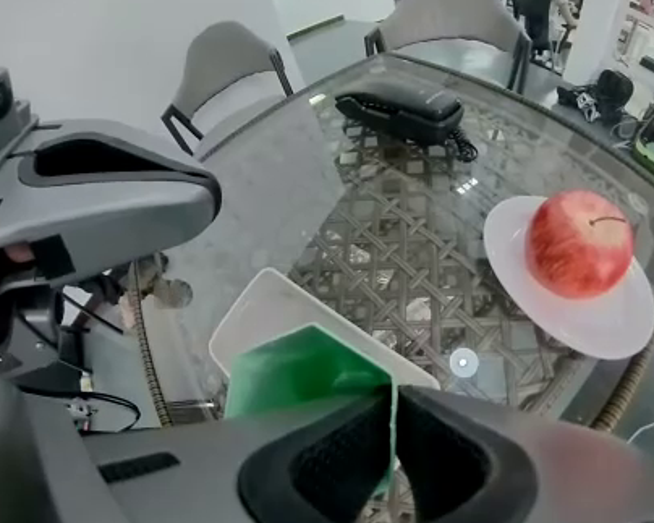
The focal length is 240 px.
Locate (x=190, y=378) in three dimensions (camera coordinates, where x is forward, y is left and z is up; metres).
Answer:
(0.252, 0.156, -0.124)

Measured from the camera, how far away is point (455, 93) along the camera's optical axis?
30.1cm

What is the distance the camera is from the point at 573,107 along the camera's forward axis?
0.888m

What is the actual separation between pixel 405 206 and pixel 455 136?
0.331 feet

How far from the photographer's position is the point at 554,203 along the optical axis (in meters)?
0.116

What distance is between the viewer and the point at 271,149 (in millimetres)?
371

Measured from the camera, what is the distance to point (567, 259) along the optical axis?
0.102m

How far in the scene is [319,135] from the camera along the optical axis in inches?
13.74

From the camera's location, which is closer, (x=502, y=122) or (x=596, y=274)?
(x=596, y=274)

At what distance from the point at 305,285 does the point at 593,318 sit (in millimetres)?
260

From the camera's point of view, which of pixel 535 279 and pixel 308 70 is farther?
pixel 308 70

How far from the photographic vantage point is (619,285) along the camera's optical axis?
0.111m

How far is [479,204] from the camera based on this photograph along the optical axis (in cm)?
21.5

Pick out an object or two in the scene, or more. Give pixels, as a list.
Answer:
- cup [293, 363]

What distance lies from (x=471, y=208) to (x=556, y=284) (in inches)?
4.86

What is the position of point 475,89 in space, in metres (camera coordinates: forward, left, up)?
(0.290, -0.215, 0.277)

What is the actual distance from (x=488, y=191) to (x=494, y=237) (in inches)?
3.19

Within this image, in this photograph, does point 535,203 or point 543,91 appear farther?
point 543,91
